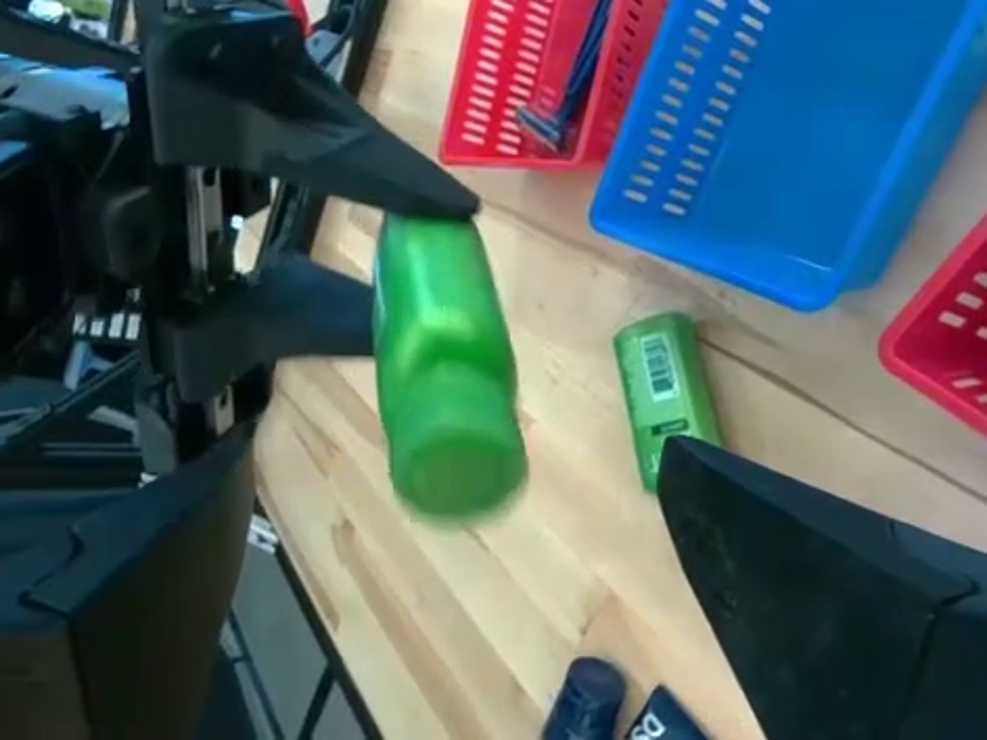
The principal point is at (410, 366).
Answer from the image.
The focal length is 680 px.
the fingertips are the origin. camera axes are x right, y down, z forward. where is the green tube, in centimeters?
(-0.4, -2.5, 2.9)
